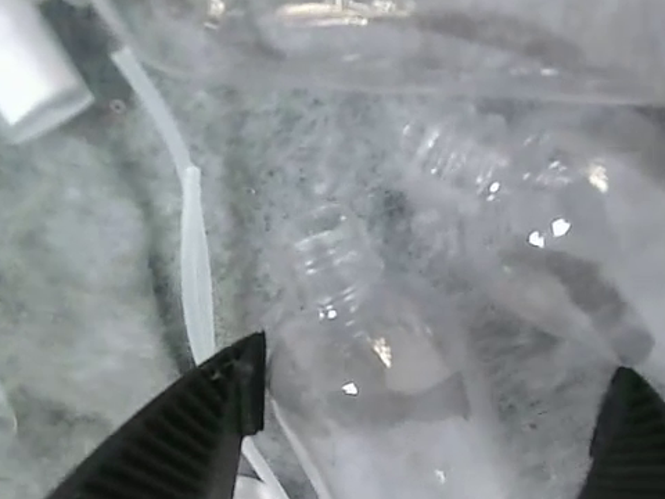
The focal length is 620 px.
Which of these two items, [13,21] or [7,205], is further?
[7,205]

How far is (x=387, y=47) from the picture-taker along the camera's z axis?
12.5 cm

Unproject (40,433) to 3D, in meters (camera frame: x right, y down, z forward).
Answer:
(-0.068, 0.043, 0.147)

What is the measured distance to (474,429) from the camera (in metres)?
0.146

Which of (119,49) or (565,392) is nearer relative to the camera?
(119,49)

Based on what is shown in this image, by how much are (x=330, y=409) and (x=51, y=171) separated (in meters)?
0.076

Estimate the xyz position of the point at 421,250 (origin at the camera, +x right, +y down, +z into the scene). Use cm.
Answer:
(2.0, 0.0, 14.0)

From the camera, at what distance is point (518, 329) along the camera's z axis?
144 mm

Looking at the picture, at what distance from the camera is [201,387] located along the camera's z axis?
0.110m

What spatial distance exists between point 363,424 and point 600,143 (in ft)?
0.259

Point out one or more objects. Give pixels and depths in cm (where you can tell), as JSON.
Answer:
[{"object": "dip tube", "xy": [189, 244], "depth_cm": 13.5}, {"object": "clear bottle", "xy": [362, 343]}]

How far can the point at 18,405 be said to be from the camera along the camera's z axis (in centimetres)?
14.4

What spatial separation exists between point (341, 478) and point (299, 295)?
42mm

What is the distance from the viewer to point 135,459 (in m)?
0.093

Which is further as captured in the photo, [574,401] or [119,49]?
[574,401]

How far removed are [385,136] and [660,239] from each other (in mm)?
65

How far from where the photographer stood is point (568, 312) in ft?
0.468

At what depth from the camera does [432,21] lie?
0.402ft
